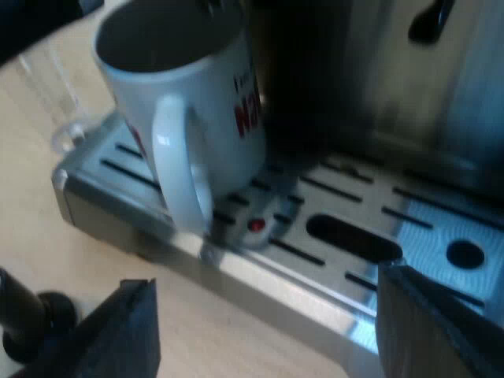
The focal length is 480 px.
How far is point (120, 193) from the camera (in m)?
0.315
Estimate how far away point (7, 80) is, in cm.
36.5
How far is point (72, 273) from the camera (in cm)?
35.2
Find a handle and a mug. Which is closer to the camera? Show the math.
Handle: at (177, 137), depth ≈ 22.2 cm
Mug: at (174, 58), depth ≈ 28.7 cm
Comparison: 22.2 < 28.7
Closer to the camera: handle
